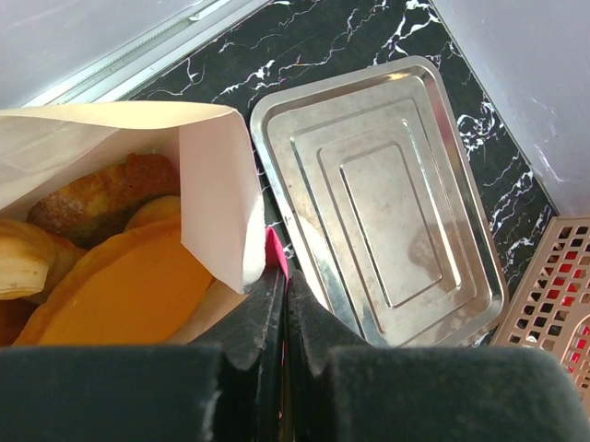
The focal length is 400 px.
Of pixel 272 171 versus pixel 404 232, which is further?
pixel 404 232

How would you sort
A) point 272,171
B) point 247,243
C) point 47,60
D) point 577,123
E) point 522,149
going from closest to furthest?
point 247,243 < point 47,60 < point 272,171 < point 577,123 < point 522,149

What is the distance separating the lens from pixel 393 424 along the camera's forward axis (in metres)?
0.030

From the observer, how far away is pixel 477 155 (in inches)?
20.45

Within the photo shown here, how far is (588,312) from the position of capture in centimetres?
45.0

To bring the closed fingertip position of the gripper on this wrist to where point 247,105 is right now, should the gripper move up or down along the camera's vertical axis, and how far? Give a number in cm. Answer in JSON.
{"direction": "up", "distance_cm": 13.4}

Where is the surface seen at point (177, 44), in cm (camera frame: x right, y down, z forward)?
(-11.0, -16.5, 37.1)

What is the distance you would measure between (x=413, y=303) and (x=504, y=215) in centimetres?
19.0

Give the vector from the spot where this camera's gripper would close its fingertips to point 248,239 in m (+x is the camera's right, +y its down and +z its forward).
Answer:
(-0.011, -0.014, -0.021)

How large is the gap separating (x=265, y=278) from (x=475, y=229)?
0.450m

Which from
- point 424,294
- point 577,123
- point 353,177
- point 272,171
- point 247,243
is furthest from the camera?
point 577,123

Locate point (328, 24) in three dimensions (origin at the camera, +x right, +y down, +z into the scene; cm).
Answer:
(3.7, -21.5, 43.6)

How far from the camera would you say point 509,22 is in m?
0.477

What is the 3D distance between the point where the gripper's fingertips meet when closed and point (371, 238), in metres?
0.307

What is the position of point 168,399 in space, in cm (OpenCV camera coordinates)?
(-1.0, 1.4, 3.1)

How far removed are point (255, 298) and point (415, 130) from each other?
1.376 feet

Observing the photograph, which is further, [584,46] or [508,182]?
[508,182]

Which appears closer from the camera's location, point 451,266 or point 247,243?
point 247,243

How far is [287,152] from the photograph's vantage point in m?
0.408

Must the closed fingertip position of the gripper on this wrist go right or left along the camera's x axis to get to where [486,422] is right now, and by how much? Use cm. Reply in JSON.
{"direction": "right", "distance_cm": 1.8}

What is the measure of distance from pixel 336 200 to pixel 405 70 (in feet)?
0.599

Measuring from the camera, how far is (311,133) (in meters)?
0.420

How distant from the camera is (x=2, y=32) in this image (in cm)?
23.9

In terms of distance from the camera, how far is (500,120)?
0.539m

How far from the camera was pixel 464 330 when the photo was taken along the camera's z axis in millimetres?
493

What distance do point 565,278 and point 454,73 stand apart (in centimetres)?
29.8

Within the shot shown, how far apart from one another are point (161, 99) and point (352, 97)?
0.669 feet
